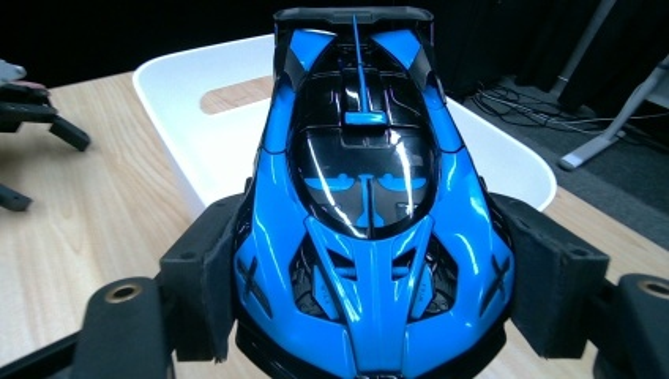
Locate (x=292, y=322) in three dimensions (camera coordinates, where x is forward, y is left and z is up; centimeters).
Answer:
(6.7, 0.8, -2.6)

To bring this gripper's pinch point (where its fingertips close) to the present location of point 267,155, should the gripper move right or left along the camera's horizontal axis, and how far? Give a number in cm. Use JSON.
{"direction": "left", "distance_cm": 2.5}

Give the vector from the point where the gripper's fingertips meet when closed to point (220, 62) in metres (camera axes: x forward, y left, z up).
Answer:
(0.174, 0.104, 0.113)

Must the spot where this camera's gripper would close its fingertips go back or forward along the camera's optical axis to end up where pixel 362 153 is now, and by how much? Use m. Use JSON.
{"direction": "back", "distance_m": 0.032}

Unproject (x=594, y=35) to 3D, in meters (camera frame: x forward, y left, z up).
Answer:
(1.599, -1.222, 0.722)

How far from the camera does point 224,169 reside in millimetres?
345

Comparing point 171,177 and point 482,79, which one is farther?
point 482,79

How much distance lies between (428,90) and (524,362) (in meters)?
0.268

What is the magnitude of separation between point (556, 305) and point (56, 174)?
0.463 metres

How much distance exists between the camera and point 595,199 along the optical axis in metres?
1.338

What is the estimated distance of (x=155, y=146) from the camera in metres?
0.416

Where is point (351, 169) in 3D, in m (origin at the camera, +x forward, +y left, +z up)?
(0.079, -0.004, 0.004)

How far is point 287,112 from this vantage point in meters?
0.086

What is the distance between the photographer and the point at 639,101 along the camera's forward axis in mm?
1433

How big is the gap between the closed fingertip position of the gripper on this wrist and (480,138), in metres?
0.144

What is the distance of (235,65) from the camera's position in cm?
29.4

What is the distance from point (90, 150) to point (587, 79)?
6.724ft

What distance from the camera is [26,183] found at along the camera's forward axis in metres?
0.359

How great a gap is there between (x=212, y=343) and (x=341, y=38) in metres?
0.081

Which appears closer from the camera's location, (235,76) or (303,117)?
(303,117)

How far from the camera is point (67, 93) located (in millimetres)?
482

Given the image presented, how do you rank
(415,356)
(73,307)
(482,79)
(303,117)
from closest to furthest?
1. (415,356)
2. (303,117)
3. (73,307)
4. (482,79)

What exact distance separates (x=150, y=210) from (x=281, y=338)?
0.327 m

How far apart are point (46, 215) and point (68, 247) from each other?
0.172ft

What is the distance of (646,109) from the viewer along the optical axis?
1.552 m

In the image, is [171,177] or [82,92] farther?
[82,92]

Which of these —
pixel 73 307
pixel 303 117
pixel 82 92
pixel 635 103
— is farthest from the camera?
pixel 635 103
